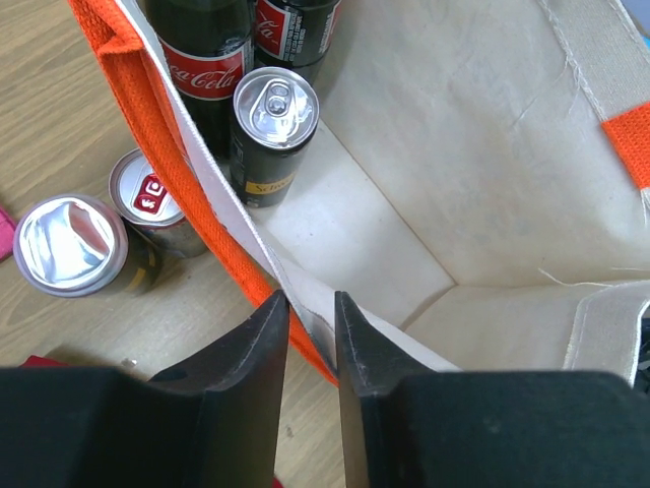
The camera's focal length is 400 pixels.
Where along the depth axis is the orange strap near column 153, row 133, counting from the camera?
Depth: 5.9 inches.
Guess how far the dark can near column 275, row 116 is from the lens.
I'd estimate 9.7 inches.
Which one is less deep in the scene, point column 93, row 283 or point column 469, row 402?
That would be point column 469, row 402.
